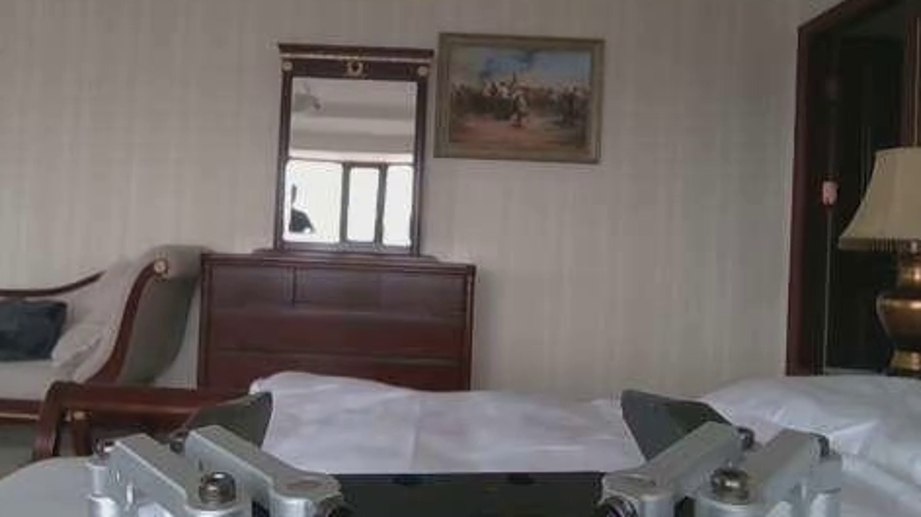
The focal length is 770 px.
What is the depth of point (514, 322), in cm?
371.5
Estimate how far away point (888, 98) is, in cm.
343.9
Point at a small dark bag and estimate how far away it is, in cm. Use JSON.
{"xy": [8, 330], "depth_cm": 312.8}
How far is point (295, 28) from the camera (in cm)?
373.8
